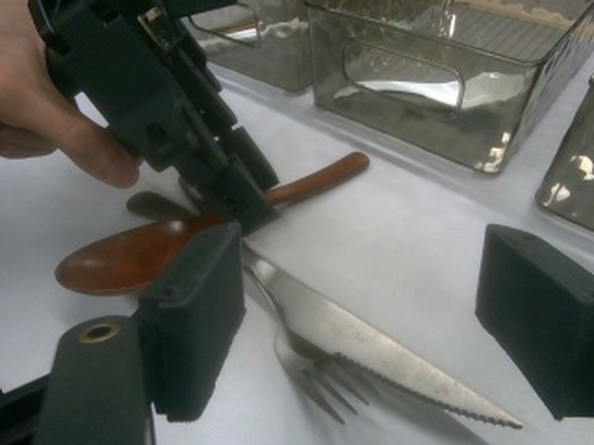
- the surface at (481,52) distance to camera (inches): 8.0
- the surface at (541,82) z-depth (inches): 8.3
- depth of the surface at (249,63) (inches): 13.3
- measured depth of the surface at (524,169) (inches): 9.9
